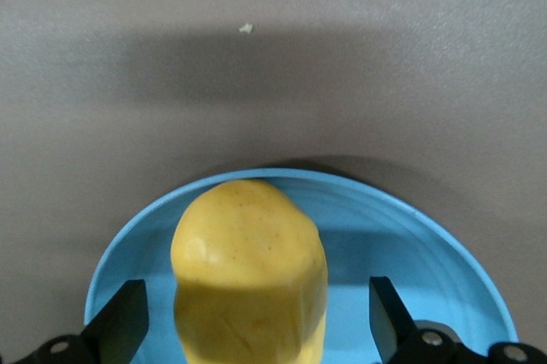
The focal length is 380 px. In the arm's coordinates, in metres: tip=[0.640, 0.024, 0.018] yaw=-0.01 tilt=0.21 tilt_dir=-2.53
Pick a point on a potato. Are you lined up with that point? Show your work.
Potato: at (250, 274)
Going straight down, the gripper lands at: (258, 286)
Offset right in the picture: about 0.006 m (as if seen from straight overhead; perspective puts the point's pixel left of the landing spot)
Offset up in the picture: about 0.026 m
Picture right, in the arm's axes = (cos(yaw), sin(yaw)) = (cos(-0.01), sin(-0.01)) = (1.000, -0.010)
Picture up, in the arm's axes = (-sin(yaw), cos(yaw)) = (0.010, 1.000)
Move = offset right * picture right + offset up * picture up = 0.006 * (1.000, -0.010) + 0.026 * (0.010, 1.000) = (0.006, 0.026) m
Goal = tip + move = (0.640, 0.024) + (0.006, 0.026) = (0.646, 0.050) m
Length of the move = sqrt(0.006^2 + 0.026^2) = 0.027 m
Lined up (within 0.02 m)? 0.027 >= 0.02, so no
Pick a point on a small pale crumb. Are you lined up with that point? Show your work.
Small pale crumb: at (246, 28)
Going straight down, the gripper lands at: (258, 286)
Offset right in the picture: about -0.007 m
Offset up in the picture: about 0.109 m
Picture right, in the arm's axes = (cos(yaw), sin(yaw)) = (cos(-0.01), sin(-0.01)) = (1.000, -0.010)
Picture up, in the arm's axes = (-sin(yaw), cos(yaw)) = (0.010, 1.000)
Move = offset right * picture right + offset up * picture up = -0.007 * (1.000, -0.010) + 0.109 * (0.010, 1.000) = (-0.006, 0.109) m
Goal = tip + move = (0.640, 0.024) + (-0.006, 0.109) = (0.634, 0.133) m
Length of the move = sqrt((-0.006)^2 + 0.109^2) = 0.109 m
Lined up (within 0.02 m)? 0.109 >= 0.02, so no
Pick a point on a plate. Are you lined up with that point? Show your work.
Plate: at (429, 256)
Going straight down, the gripper lands at: (258, 286)
Offset right in the picture: about 0.073 m
Offset up in the picture: about 0.014 m
Picture right, in the arm's axes = (cos(yaw), sin(yaw)) = (cos(-0.01), sin(-0.01)) = (1.000, -0.010)
Picture up, in the arm's axes = (-sin(yaw), cos(yaw)) = (0.010, 1.000)
Move = offset right * picture right + offset up * picture up = 0.073 * (1.000, -0.010) + 0.014 * (0.010, 1.000) = (0.073, 0.013) m
Goal = tip + move = (0.640, 0.024) + (0.073, 0.013) = (0.713, 0.037) m
Length of the move = sqrt(0.073^2 + 0.013^2) = 0.074 m
Lined up (within 0.02 m)? 0.074 >= 0.02, so no
